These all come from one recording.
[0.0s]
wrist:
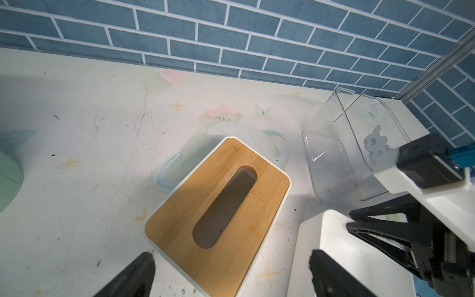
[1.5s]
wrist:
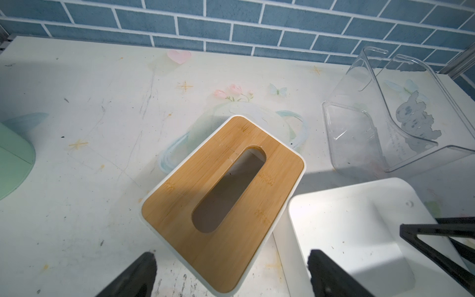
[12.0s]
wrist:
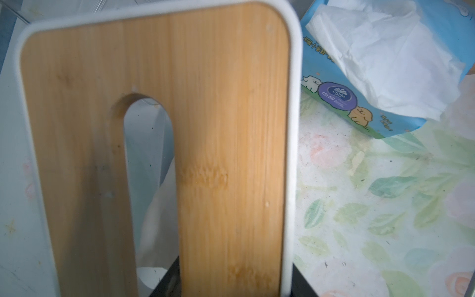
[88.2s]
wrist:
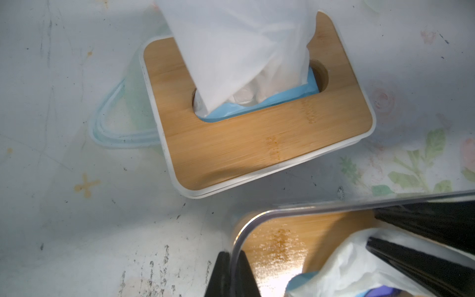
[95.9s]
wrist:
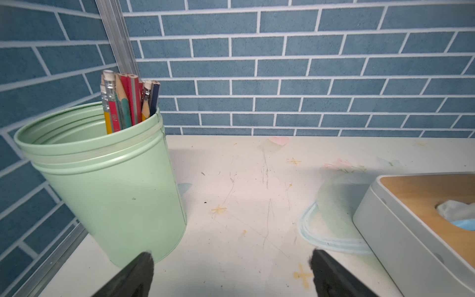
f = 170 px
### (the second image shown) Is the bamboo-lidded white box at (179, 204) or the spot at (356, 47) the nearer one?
The bamboo-lidded white box at (179, 204)

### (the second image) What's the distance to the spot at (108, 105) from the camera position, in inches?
11.1 inches

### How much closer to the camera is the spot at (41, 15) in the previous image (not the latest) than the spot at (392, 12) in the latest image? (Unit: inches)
5.5 inches

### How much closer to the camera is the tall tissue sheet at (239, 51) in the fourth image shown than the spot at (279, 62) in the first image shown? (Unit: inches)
15.5 inches

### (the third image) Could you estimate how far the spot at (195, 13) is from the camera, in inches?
2.2 inches

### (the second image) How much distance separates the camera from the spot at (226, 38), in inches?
15.7 inches

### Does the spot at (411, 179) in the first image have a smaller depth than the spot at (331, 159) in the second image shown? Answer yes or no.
Yes

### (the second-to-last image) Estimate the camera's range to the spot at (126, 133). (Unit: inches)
7.2 inches

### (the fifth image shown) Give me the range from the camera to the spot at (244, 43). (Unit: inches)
15.1 inches

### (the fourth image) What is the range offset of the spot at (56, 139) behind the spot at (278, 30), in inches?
4.1 inches

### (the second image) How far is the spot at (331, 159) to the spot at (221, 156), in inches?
8.2 inches

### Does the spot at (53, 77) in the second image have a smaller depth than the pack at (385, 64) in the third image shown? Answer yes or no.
No

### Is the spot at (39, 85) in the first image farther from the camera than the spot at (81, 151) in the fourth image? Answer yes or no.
Yes

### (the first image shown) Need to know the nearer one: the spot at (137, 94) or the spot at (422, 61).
The spot at (137, 94)

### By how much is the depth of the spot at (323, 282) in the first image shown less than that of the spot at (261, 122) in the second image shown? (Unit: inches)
9.1 inches

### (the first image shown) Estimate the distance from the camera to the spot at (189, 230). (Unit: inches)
7.1 inches

